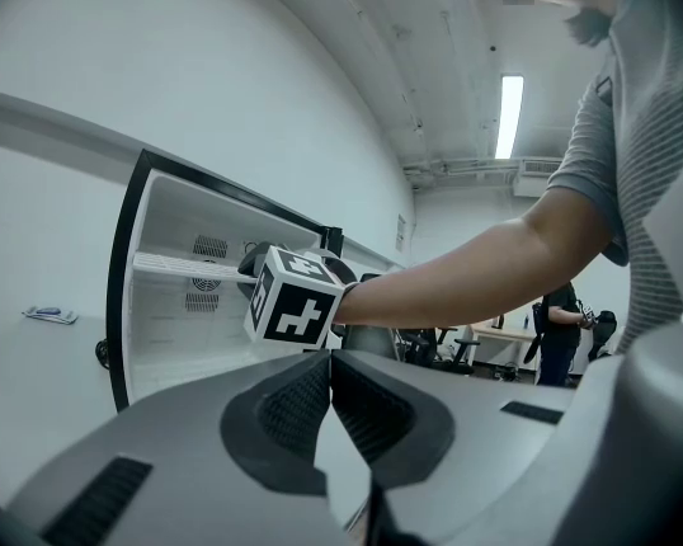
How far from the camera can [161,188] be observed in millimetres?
199

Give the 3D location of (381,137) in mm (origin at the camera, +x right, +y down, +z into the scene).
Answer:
(591, -1868, 2271)

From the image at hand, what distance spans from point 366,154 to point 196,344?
229.3 cm

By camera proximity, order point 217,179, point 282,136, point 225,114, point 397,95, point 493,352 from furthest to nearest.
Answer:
1. point 493,352
2. point 397,95
3. point 282,136
4. point 225,114
5. point 217,179

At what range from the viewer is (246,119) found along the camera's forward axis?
0.815 m

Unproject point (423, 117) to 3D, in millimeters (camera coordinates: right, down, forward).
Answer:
(1194, -2129, 2077)

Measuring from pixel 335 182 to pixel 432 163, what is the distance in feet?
7.297

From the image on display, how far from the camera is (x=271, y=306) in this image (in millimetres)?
145

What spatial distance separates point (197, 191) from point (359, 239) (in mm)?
1862

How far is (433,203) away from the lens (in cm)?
361.7

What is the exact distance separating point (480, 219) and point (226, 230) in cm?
413.4

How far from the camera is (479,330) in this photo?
6.401 ft

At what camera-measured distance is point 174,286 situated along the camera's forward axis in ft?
1.174

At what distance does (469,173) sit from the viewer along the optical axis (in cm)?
289.5

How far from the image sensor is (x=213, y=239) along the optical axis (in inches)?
16.88

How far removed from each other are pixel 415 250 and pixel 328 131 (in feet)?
9.538

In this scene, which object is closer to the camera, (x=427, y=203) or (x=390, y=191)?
(x=390, y=191)

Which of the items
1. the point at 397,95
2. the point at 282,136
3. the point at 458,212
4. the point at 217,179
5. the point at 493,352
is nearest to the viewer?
the point at 217,179

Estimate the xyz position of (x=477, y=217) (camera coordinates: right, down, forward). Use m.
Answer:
(2.644, -1.001, 3.199)

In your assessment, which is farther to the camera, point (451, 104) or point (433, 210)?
point (433, 210)

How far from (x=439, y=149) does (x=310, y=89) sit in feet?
8.120

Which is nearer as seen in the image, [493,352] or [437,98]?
[437,98]

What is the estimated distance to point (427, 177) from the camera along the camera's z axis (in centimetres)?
324.0
